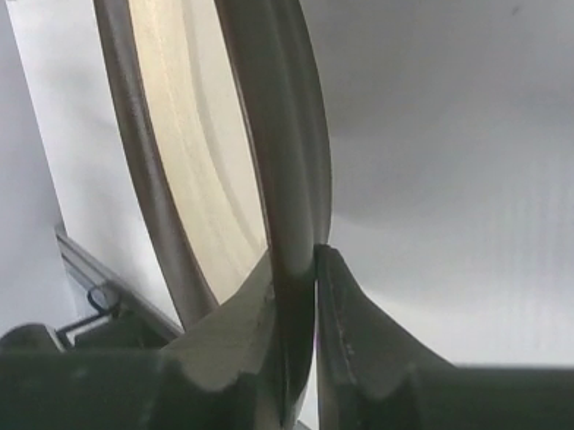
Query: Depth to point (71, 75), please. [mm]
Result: 569 mm
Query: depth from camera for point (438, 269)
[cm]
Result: 24.0 cm
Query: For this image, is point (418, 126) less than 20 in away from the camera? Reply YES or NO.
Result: YES
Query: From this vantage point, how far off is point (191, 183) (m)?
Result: 0.251 m
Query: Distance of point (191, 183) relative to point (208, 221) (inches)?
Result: 0.8 in
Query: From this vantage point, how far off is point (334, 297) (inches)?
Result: 4.1 in
